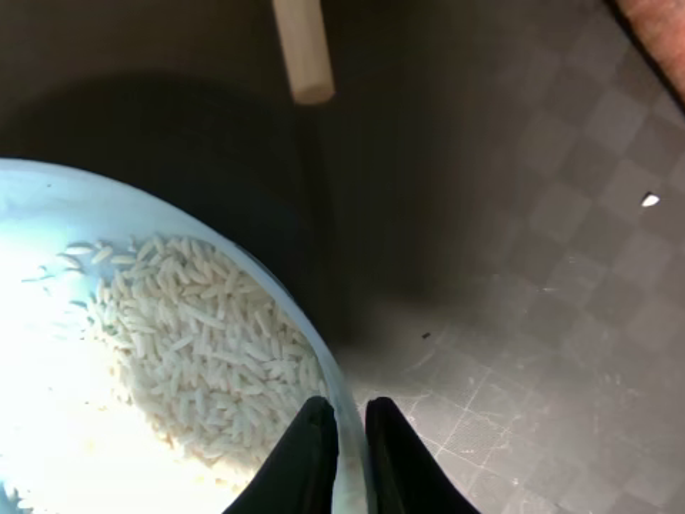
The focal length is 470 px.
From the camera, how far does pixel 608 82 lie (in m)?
0.11

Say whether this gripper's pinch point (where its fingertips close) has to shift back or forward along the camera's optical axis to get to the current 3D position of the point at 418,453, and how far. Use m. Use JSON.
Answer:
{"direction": "back", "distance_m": 0.025}

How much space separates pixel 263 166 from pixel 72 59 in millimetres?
52

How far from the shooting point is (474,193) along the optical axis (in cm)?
11.4

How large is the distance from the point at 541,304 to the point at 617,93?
54mm

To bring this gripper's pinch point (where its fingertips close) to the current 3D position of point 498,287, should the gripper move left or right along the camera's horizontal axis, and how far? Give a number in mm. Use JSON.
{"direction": "right", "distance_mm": 40}

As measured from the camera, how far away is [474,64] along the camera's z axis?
0.11m

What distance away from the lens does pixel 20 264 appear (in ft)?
0.33

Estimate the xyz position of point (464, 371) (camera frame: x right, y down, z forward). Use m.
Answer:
(0.032, 0.030, 0.121)

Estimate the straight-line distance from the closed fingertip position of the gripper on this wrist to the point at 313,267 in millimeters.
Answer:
39

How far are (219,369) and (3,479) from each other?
6.2cm

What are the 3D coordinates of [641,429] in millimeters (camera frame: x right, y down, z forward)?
(80, 46, 122)

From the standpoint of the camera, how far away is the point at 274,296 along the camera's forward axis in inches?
4.13

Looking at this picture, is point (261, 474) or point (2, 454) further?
point (2, 454)

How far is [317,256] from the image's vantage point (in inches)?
4.60

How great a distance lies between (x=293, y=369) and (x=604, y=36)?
10.5 centimetres

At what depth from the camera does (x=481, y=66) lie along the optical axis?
0.357 feet

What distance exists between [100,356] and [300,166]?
64mm

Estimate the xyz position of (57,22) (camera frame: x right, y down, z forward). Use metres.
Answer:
(-0.068, -0.056, 0.110)

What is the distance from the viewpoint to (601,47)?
10.7cm

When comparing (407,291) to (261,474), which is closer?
(261,474)

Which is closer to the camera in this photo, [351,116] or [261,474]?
[261,474]

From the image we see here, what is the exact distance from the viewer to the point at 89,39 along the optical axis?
0.11m

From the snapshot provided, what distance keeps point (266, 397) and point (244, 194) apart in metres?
0.05

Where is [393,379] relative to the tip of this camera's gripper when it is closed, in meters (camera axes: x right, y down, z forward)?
(0.014, -0.002, 0.026)
